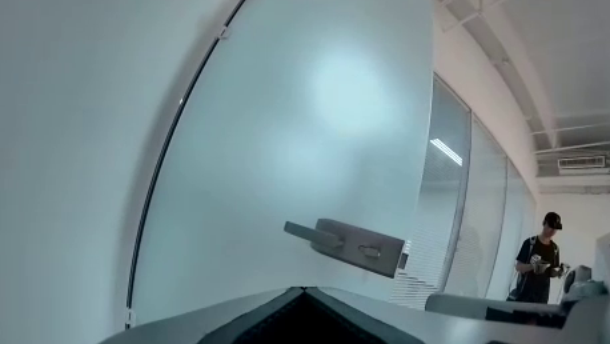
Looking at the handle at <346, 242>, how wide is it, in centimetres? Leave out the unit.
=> 7.1
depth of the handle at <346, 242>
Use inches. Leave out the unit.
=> 14.8
